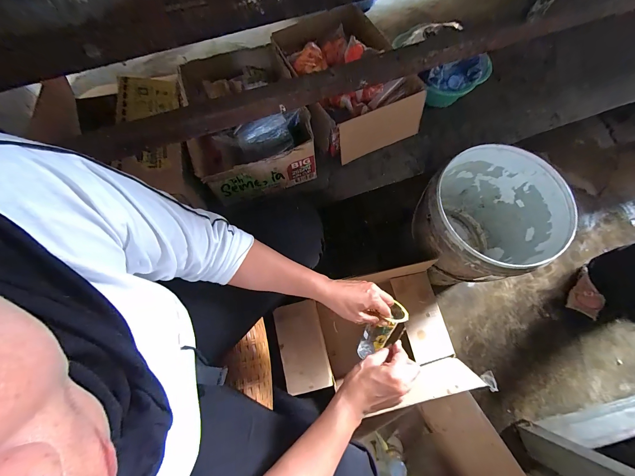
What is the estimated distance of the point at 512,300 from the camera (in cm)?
89.8

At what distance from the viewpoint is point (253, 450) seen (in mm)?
405

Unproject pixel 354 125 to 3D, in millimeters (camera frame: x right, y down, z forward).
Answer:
(85, -257, 623)

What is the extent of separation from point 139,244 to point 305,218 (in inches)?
19.11

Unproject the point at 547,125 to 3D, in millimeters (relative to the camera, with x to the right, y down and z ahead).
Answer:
(639, -313, 756)

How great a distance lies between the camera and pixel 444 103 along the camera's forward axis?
2.468ft

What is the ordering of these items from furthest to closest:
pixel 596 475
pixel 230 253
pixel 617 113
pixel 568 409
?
pixel 617 113
pixel 568 409
pixel 596 475
pixel 230 253

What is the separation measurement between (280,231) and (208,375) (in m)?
0.383

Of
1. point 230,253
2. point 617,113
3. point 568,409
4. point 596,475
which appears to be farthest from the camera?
point 617,113

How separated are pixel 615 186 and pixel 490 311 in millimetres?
691

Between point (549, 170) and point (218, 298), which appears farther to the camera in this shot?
point (549, 170)

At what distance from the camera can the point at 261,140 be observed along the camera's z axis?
0.634 meters

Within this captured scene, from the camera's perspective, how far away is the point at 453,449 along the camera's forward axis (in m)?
0.668

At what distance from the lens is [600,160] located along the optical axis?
3.323 feet

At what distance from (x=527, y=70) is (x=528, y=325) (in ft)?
2.404

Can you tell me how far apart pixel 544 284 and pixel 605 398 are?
0.350 meters

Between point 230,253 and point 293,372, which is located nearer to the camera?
point 230,253

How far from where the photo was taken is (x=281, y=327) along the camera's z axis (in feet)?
2.446

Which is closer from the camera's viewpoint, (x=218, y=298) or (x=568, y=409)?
(x=218, y=298)

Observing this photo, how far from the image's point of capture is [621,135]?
40.18 inches

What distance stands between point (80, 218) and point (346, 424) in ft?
1.262

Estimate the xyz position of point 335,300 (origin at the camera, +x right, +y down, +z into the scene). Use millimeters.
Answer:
(30, 105, 453)

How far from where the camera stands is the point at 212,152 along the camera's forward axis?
61.3 centimetres
